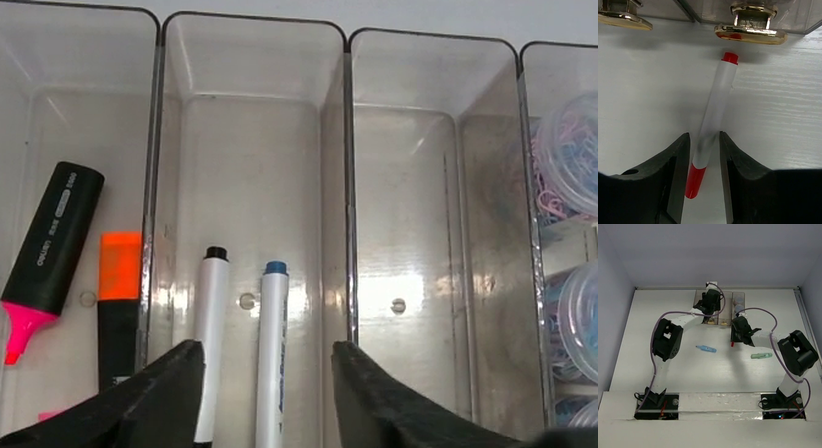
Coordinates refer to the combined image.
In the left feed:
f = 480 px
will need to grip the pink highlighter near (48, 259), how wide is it around 2.6 cm
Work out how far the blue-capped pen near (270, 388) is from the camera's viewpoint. around 22.7 cm
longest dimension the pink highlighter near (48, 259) around 9.9 cm
